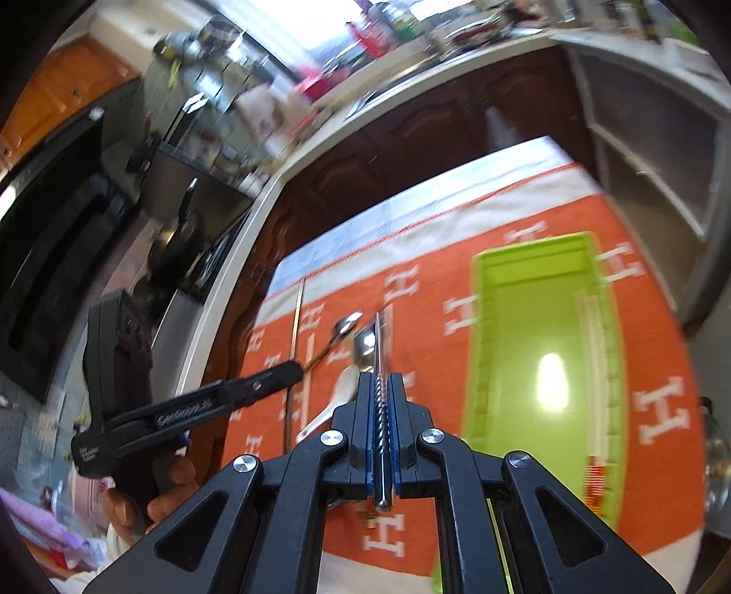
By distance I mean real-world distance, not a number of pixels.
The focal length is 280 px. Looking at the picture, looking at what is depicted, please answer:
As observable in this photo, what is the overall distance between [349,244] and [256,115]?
0.862 metres

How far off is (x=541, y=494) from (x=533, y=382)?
0.189m

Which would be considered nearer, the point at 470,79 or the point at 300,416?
the point at 300,416

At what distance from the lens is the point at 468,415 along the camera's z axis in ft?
0.634

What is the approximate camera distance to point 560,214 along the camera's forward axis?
27.3 centimetres

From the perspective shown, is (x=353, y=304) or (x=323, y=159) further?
(x=323, y=159)

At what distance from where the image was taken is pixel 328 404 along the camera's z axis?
0.348m

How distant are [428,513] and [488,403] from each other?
0.117m

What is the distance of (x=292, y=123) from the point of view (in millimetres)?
1074

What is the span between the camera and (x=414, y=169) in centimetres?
87.7

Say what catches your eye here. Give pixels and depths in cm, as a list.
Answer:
- lime-green plastic tray [512, 320]: 25.5 cm

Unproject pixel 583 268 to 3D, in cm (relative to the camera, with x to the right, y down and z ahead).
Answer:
(20.6, -4.5, 22.4)

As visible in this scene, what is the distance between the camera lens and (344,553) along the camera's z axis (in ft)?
0.725

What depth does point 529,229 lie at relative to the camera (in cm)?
29.4

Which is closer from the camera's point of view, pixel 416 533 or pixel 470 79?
pixel 416 533

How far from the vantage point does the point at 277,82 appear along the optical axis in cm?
95.9

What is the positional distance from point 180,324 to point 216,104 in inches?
35.62

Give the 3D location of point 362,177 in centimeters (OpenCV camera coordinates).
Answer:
(-5.2, -48.1, 91.6)
